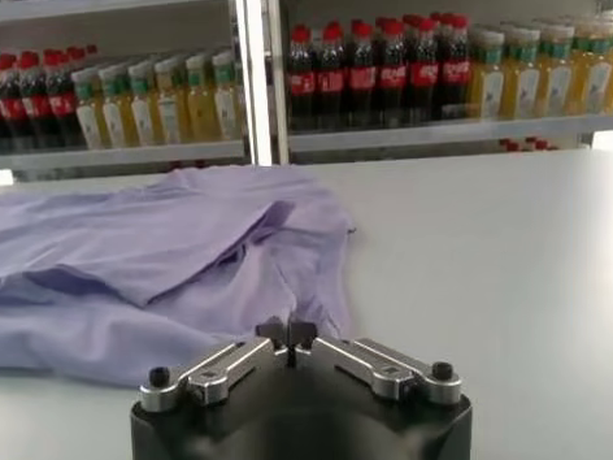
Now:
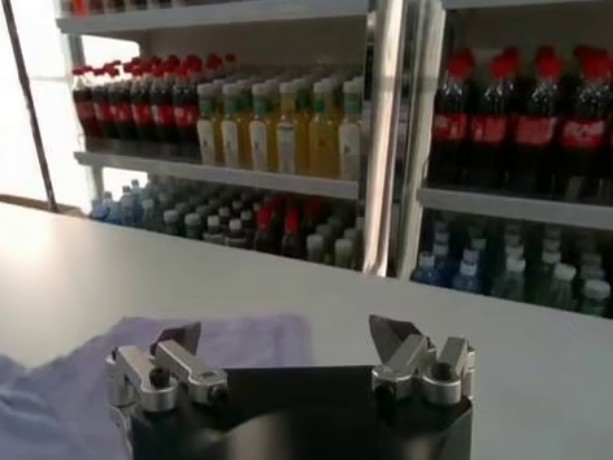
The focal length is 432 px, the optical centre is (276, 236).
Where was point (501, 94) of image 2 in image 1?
[336, 54]
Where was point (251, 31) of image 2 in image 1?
[105, 23]
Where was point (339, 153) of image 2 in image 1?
[218, 119]
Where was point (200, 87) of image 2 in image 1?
[74, 75]
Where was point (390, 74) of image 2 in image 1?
[253, 43]
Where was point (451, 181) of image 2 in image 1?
[311, 127]
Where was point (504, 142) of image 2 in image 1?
[343, 90]
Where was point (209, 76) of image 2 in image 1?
[77, 65]
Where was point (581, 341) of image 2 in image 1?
[419, 168]
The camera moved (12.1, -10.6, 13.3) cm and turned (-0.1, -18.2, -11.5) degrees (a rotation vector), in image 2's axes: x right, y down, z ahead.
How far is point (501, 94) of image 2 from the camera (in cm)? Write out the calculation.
In image 1: (336, 54)
Lens distortion: small
With the camera's turn undone = (336, 54) rotated by (0.1, 18.2, 11.5) degrees = (529, 64)
Shift in y = 64 - 94 = -30 px
Pixels from centre = 64 - 236 = -172 px
Depth = (focal length · move down - pixels from centre · move ahead) / shift = (432 · (-10.6) - (-172) · 13.3) / (-30) = (-4579.2 - (-2287.6)) / (-30) = -2291.6 / (-30) = 76.4 cm
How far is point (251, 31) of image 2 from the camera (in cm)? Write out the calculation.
In image 1: (105, 23)
Lens distortion: small
With the camera's turn undone = (105, 23) rotated by (0.1, 18.2, 11.5) degrees = (292, 19)
Shift in x = 292 - 251 = 41 px
Pixels from centre = 292 - 276 = 16 px
Depth = (focal length · move right - pixels from centre · move ahead) / shift = (432 · 12.1 - 16 · 13.3) / 41 = (5227.2 - 212.8) / 41 = 5014.4 / 41 = 122.3 cm
